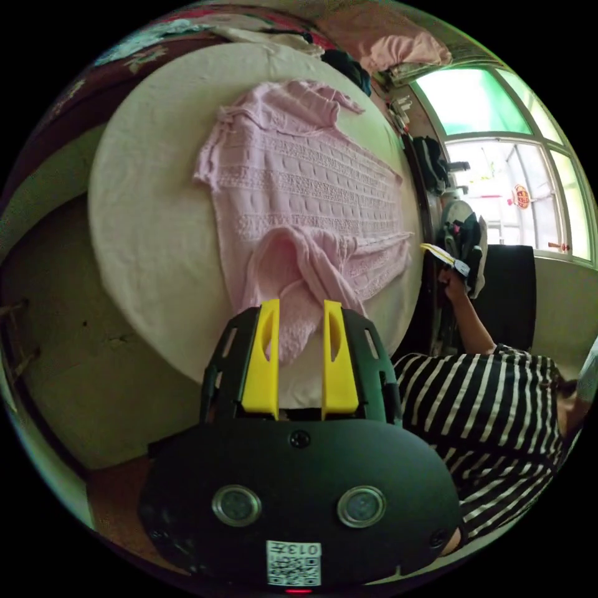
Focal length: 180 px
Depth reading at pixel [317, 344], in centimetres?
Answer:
30.2 centimeters
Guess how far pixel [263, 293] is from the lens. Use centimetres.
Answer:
20.8 centimeters
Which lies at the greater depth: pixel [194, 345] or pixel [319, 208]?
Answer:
Pixel [319, 208]
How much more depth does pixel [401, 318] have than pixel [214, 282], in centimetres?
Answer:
38.2 centimeters
